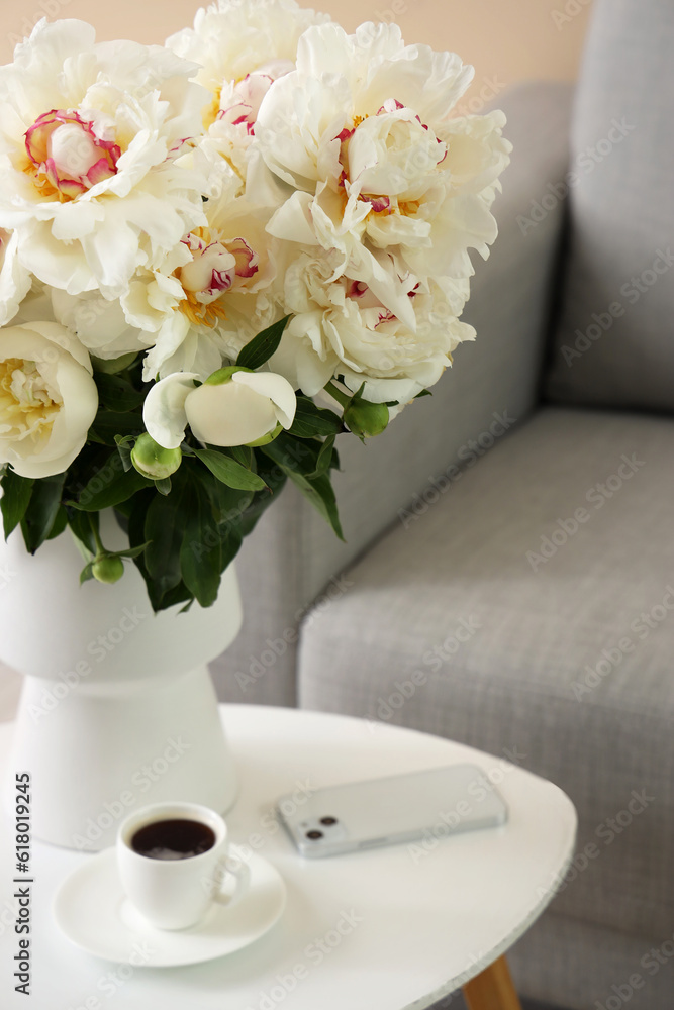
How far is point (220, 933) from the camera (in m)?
1.56
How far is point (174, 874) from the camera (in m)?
1.55
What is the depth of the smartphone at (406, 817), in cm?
167.8
